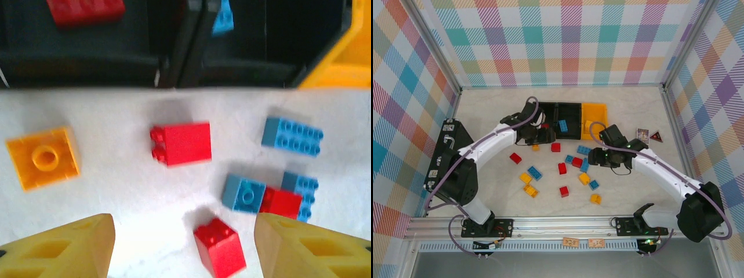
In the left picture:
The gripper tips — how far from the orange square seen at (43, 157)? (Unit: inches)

Approximately 3.9 inches.

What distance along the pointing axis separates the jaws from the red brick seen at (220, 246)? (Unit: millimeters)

Approximately 68 millimeters.

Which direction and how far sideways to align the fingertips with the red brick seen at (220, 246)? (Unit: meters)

Right by 0.033 meters.

